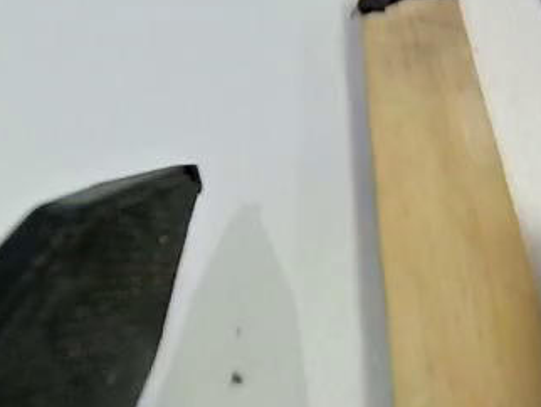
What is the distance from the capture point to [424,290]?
0.094m

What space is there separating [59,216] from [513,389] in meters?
0.074

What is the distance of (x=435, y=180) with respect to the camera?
0.103m

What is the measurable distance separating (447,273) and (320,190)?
0.131ft

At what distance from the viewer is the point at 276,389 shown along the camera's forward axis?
0.106 m

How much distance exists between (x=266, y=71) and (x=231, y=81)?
0.010m

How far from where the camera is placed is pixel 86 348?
0.231 ft

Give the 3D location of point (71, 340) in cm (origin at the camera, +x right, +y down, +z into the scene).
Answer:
(-2.3, 1.6, 6.8)

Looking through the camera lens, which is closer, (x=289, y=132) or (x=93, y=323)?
(x=93, y=323)

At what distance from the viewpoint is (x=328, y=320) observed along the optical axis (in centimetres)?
11.0

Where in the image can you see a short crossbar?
(451, 313)

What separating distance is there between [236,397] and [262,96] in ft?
0.247

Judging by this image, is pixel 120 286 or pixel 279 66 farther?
pixel 279 66

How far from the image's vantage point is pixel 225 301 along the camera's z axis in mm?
116

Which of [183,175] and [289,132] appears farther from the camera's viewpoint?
[289,132]

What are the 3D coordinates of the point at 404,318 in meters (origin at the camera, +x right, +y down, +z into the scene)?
(0.025, 0.021, 0.093)

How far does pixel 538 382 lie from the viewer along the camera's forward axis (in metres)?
0.082

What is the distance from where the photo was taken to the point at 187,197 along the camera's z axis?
95 mm
